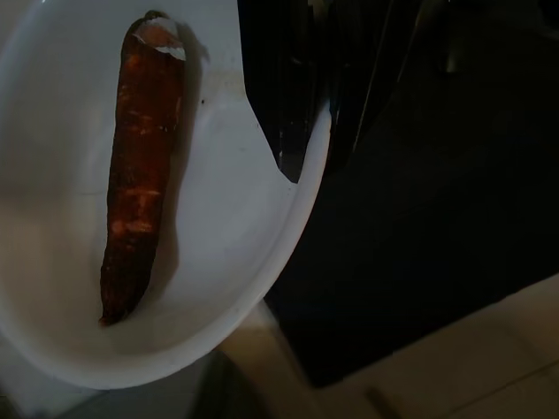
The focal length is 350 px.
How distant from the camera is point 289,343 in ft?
2.528

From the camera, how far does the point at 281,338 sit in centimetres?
76.6

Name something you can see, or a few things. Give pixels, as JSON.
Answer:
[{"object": "white plate", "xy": [254, 227]}, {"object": "orange carrot", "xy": [137, 165]}]

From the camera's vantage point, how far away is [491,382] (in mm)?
814

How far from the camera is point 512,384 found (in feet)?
2.681

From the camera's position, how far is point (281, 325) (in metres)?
0.757

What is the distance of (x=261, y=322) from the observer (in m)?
0.755
